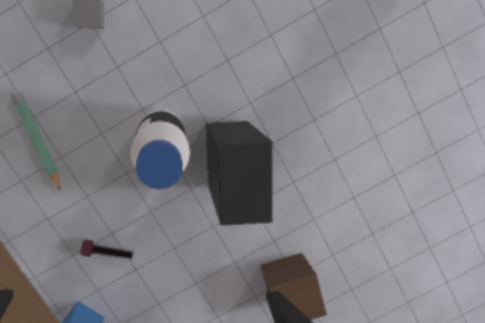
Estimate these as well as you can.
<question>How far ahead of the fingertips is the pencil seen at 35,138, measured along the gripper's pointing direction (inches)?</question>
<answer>Roughly 9.3in ahead of the tips.</answer>
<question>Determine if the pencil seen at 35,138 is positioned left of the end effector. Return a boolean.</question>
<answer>true</answer>
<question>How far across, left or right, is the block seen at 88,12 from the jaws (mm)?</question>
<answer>About 55mm to the left.</answer>
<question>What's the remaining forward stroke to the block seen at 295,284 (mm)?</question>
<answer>206mm along the approach axis.</answer>
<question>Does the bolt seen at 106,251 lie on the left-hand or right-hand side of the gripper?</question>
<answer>Hmm, left.</answer>
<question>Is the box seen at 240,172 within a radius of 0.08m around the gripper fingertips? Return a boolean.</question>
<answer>false</answer>
